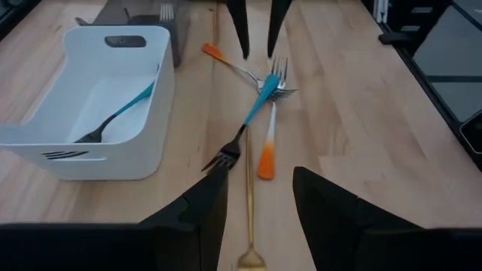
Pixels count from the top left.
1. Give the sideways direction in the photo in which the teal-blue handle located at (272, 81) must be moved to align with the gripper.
Left
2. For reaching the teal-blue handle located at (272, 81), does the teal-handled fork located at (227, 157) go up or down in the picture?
Up
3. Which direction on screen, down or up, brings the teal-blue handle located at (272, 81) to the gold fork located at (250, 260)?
Down
